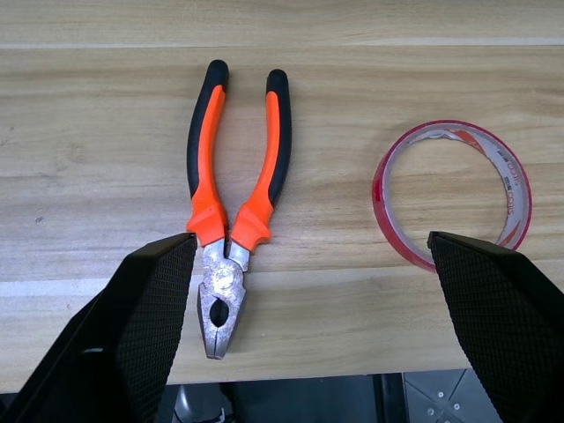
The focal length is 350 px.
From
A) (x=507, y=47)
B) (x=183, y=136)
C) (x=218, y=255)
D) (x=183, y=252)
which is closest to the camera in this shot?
(x=183, y=252)

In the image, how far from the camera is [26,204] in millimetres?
191

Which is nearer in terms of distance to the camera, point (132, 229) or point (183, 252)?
point (183, 252)

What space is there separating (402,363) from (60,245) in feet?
0.657

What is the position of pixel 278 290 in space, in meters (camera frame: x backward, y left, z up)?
(-0.193, 0.000, -0.043)

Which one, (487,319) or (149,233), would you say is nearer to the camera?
(487,319)

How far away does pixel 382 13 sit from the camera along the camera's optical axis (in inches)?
9.12

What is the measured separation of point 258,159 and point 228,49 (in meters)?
0.075

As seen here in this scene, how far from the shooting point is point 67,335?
6.2 centimetres

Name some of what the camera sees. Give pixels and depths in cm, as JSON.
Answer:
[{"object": "tape", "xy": [455, 193], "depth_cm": 21.4}, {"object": "pliers", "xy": [206, 215], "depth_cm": 18.1}]

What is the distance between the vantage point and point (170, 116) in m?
0.206

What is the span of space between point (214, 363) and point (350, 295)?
8.3cm

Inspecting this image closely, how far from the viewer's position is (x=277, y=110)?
193 millimetres

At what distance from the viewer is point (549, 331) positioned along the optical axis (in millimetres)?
61

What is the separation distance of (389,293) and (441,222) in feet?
0.180

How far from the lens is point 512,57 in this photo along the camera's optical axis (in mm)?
234

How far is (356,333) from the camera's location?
194 millimetres

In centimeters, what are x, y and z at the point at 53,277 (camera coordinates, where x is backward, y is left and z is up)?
(-18.5, 12.1, -3.5)
